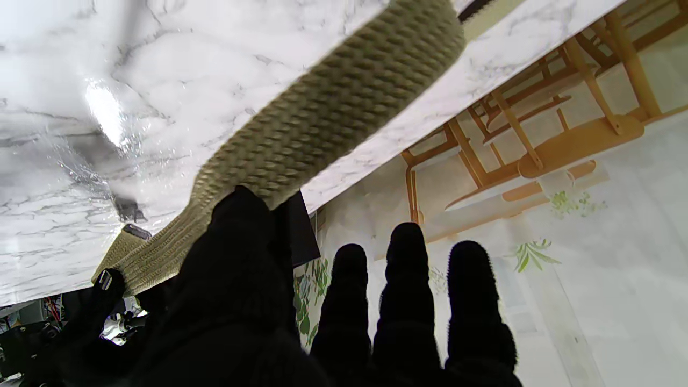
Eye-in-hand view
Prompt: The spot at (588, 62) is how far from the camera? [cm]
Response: 49.8 centimeters

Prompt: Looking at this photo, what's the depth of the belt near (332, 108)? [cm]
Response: 10.8 centimeters

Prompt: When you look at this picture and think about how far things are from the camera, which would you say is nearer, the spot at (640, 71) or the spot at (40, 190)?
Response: the spot at (40, 190)

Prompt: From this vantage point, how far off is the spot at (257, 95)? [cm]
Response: 27.6 centimeters

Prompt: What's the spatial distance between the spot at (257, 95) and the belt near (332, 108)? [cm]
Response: 19.5 centimeters

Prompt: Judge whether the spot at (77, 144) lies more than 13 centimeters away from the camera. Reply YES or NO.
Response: YES

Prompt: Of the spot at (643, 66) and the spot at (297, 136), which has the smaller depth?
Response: the spot at (297, 136)

